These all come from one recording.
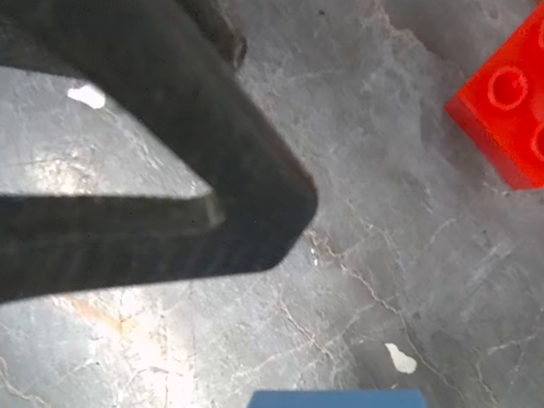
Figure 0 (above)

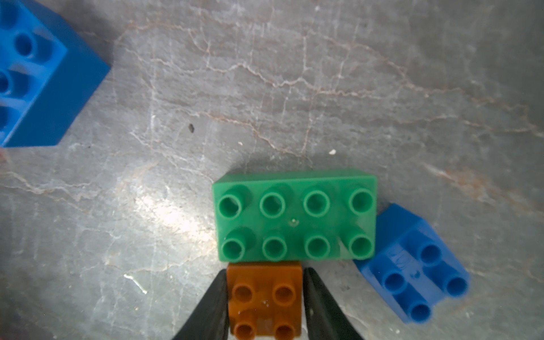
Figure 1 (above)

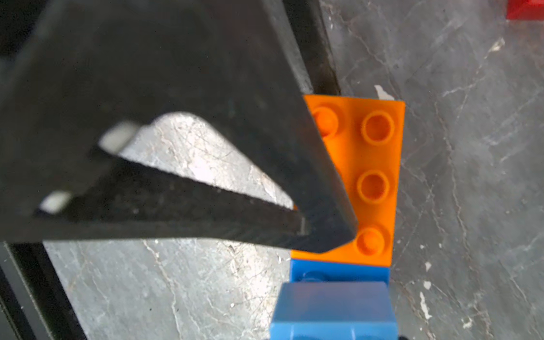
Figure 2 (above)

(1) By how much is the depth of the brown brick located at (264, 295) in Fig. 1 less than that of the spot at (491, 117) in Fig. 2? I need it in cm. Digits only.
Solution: 5.6
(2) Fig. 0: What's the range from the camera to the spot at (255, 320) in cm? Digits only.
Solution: 15.3
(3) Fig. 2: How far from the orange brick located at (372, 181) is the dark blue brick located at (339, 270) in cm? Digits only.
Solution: 2.9
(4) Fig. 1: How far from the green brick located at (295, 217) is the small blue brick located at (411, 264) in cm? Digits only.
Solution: 5.0
